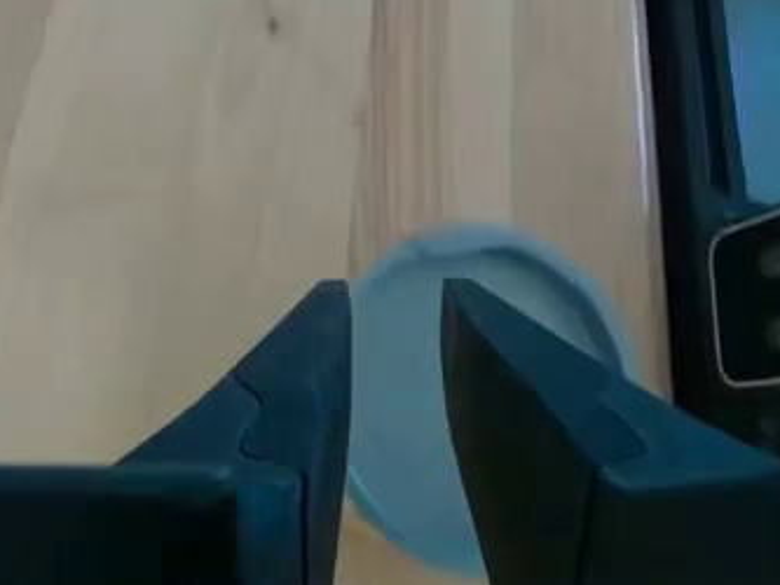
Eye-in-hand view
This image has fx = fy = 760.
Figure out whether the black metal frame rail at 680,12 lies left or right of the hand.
Right.
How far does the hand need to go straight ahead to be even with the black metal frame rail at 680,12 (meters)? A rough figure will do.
0.17 meters.
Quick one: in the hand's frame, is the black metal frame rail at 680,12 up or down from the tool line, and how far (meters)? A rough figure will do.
0.02 meters up.
